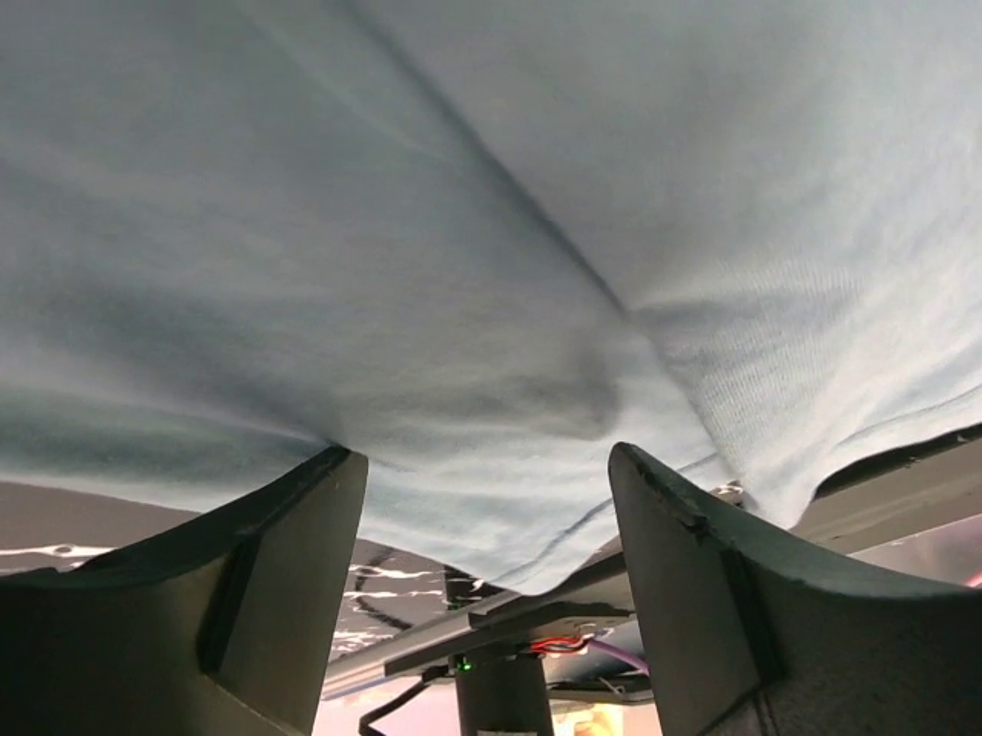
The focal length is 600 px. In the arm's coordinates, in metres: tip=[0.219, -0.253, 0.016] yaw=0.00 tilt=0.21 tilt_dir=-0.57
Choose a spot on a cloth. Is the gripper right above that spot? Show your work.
Cloth: at (476, 244)
Where the gripper would land: (484, 446)
Gap right in the picture ≈ -0.001 m
Gap up in the picture ≈ 0.065 m
Picture right, in the arm's axes = (cos(yaw), sin(yaw)) = (cos(0.00), sin(0.00)) = (1.000, 0.000)
Picture up, in the arm's axes = (-sin(yaw), cos(yaw)) = (0.000, 1.000)
Move = gap right × picture right + gap up × picture up = -0.001 × (1.000, 0.000) + 0.065 × (0.000, 1.000) = (-0.001, 0.065) m
Goal = tip + move = (0.219, -0.253) + (-0.001, 0.065) = (0.218, -0.188) m
Distance to move = √((-0.001)² + 0.065²) = 0.065 m
Lined up (within 0.02 m)? 0.065 ≥ 0.02, so no
